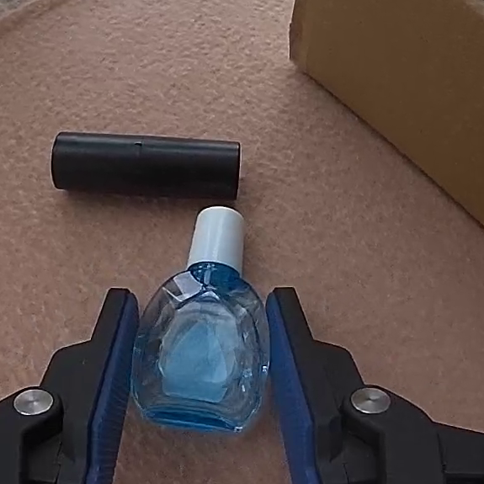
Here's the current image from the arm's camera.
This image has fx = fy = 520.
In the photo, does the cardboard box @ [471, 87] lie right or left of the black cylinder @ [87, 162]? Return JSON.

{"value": "right"}

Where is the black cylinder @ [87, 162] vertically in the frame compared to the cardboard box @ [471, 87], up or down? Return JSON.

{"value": "down"}

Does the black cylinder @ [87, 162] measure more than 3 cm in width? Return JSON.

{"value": false}

